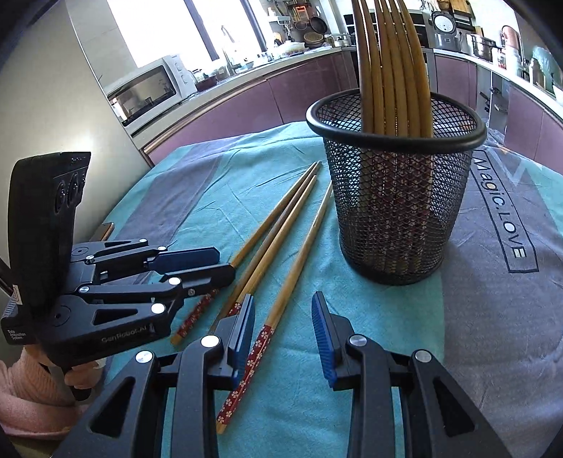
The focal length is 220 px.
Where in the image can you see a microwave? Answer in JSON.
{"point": [147, 90]}

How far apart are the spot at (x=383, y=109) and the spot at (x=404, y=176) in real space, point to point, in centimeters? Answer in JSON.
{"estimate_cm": 5.7}

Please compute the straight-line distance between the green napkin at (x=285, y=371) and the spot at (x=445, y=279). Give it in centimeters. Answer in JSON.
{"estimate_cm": null}

